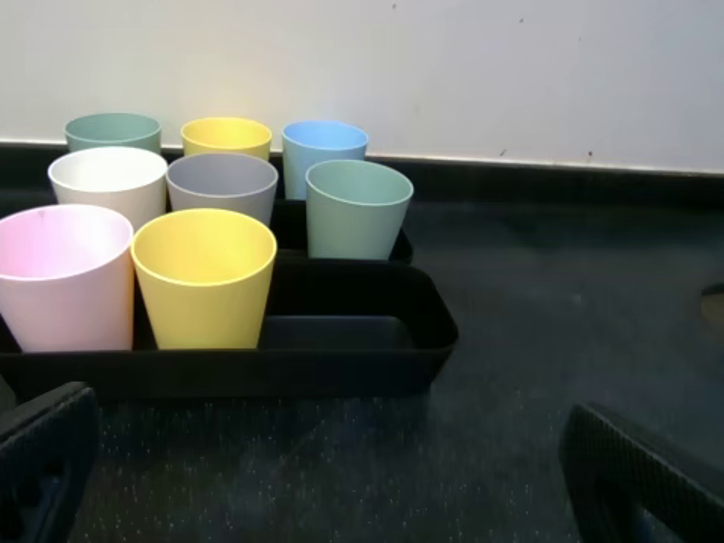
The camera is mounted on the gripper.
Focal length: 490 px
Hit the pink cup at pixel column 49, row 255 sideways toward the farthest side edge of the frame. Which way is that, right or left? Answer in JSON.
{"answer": "right"}
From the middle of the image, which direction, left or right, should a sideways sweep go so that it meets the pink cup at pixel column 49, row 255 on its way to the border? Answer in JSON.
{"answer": "left"}
